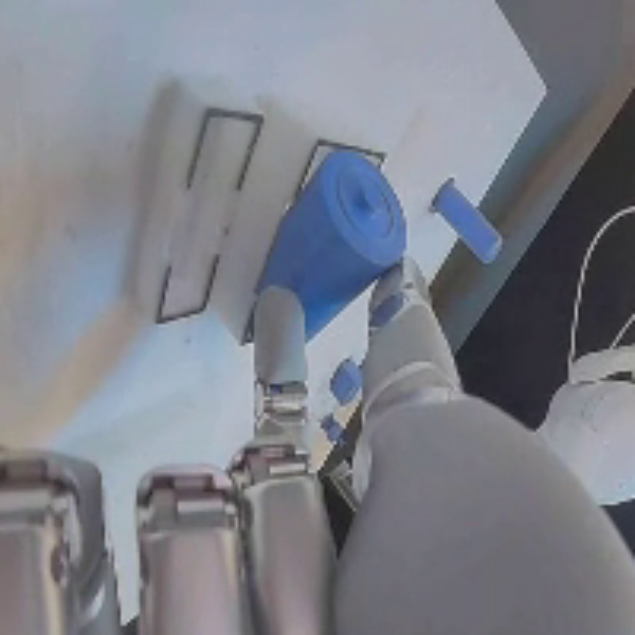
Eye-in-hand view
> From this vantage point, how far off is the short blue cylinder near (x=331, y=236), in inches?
4.9 in.
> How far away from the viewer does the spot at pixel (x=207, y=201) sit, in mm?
118 mm.
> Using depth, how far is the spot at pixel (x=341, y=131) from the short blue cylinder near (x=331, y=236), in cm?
4.9 cm.
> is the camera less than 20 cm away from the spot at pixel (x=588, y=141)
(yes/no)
No.
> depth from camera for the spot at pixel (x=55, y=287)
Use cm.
10.7 cm.
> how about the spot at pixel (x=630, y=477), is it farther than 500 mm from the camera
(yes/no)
No.
